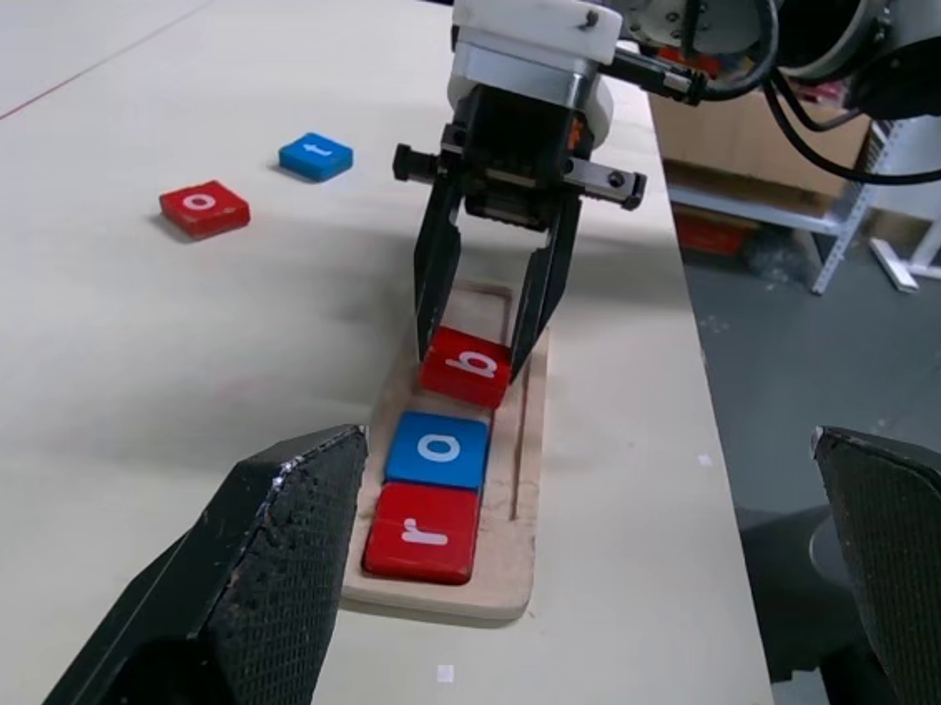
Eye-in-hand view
**As the image shows it, is the red block at (x=208, y=208) left or right of the blue block at (x=438, y=449)?
[A] right
[B] left**
[B]

**To get the red block at (x=208, y=208) to the blue block at (x=438, y=449), which way does it have to go in the frame: down or up?
[A] down
[B] up**
[A]

**is the wooden tray at (x=496, y=594) down or up from the blue block at (x=438, y=449) in the frame
[A] up
[B] down**
[B]

**Relative to the red block at (x=208, y=208), tell me if the wooden tray at (x=496, y=594) is right or left in the image.
[A] right
[B] left**
[A]

